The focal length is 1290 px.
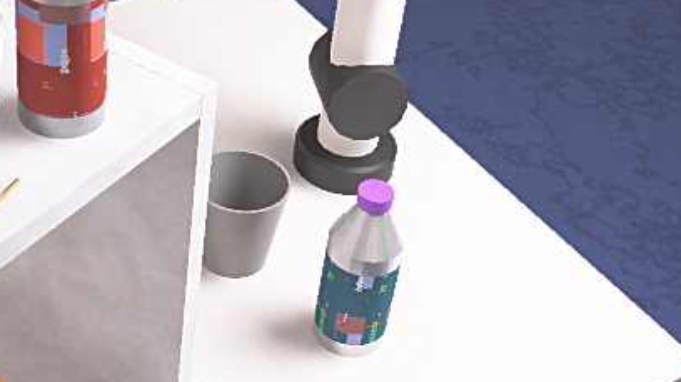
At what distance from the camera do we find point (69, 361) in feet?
3.47

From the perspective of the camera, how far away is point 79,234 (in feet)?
3.19

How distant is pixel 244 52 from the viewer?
1492mm

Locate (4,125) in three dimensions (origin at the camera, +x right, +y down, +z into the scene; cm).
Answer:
(-20.3, -3.9, 77.9)

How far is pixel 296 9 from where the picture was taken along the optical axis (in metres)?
1.58

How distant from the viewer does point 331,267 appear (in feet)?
3.56

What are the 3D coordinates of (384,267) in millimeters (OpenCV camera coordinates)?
(37, 64, 1072)

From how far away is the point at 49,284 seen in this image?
3.356 feet

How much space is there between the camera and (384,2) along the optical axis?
1.20 meters

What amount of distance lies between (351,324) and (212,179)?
0.20 meters

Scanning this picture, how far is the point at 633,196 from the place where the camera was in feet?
8.40

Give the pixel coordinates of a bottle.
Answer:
(359, 274)
